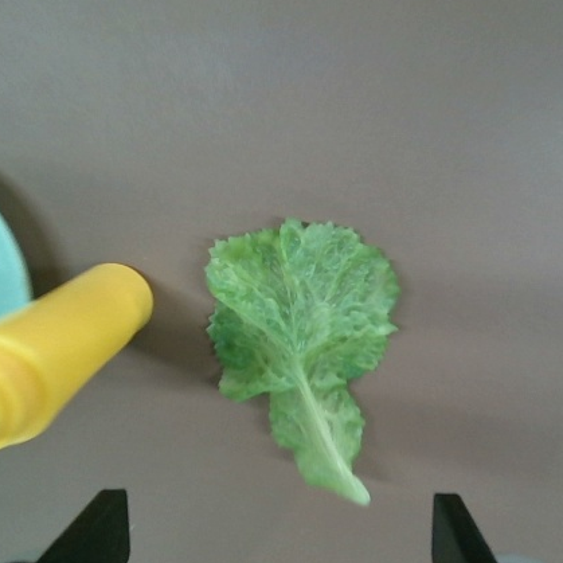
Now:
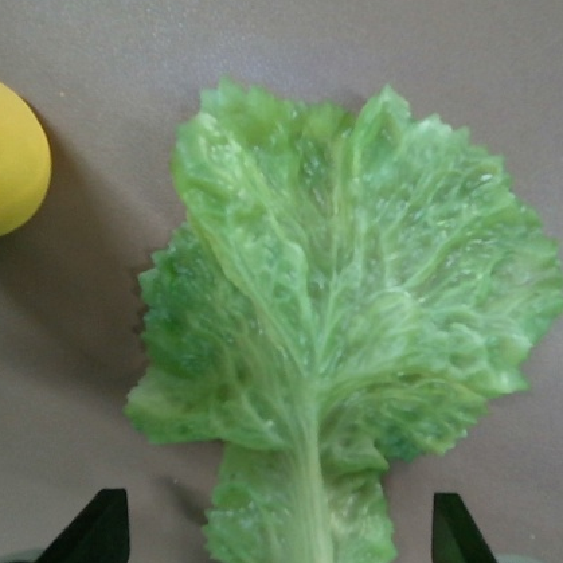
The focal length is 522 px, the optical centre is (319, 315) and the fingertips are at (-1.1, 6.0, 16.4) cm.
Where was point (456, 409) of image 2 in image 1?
[372, 346]
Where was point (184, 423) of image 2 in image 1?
[247, 389]
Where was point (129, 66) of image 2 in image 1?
[172, 237]
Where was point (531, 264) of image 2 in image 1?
[380, 272]
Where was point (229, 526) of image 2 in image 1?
[281, 428]
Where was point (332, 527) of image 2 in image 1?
[326, 417]
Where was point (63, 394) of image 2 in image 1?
[189, 392]
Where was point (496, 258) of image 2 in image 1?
[365, 273]
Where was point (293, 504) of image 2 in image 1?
[305, 412]
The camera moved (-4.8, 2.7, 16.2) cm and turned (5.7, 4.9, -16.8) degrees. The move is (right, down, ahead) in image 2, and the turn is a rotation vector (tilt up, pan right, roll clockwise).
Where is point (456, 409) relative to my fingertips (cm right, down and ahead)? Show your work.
In image 1: (372, 346)
Lens distortion: small
Corrected for the turn = (372, 346) rotated by (-5.7, -4.9, 16.8) degrees = (309, 405)
Parallax in x = 309 - 456 = -147 px
Pixels from centre = 309 - 319 = -10 px
Depth = (focal length * move right - pixels from centre * move ahead) / parallax = (522 * (-4.8) - (-10) * 16.2) / (-147) = (-2505.6 - (-162)) / (-147) = -2343.6 / (-147) = 15.9 cm
Right of the camera = (x - centre x) * depth / focal length = (456 - 319) * 15.9 / 522 = 4.2 cm
Down from the camera = (y - centre y) * depth / focal length = (409 - 315) * 15.9 / 522 = 2.9 cm
From the fingertips = (right, down, depth) - fingertips = (4.2, 2.9, 15.9) - (-1.1, 6.0, 16.4) = (5.3, -3.1, -0.5) cm
Is that point where the fingertips would close? no
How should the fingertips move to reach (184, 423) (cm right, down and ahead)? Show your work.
In image 1: (247, 389)
Lens distortion: small, but the point shifts too little to triangulate reliably
Depth by eye ≈ 14.6 cm
Right of the camera = (x - centre x) * depth / focal length = (184 - 319) * 14.6 / 522 = -3.8 cm
Down from the camera = (y - centre y) * depth / focal length = (423 - 315) * 14.6 / 522 = 3.0 cm
From the fingertips = (right, down, depth) - fingertips = (-3.8, 3.0, 14.6) - (-1.1, 6.0, 16.4) = (-2.7, -3.0, -1.8) cm
Is that point where the fingertips would close? no
